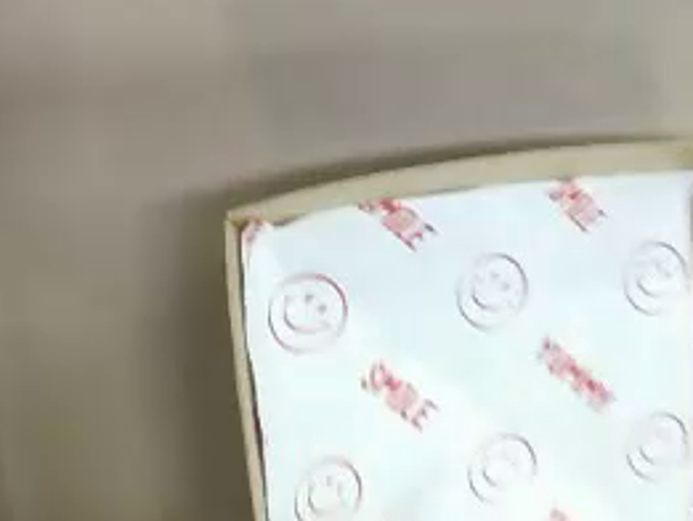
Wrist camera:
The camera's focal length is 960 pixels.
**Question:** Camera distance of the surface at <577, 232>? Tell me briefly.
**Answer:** About 9 inches from the camera.

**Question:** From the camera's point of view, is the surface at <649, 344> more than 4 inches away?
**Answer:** Yep.

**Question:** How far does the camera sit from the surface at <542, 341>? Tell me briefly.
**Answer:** Close to 9 inches.

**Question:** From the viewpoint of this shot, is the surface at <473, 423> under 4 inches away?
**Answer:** Nope.

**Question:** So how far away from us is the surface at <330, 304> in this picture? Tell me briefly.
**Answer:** Somewhere near 8 inches.

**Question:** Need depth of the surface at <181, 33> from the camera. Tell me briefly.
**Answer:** I'd estimate 8 inches.

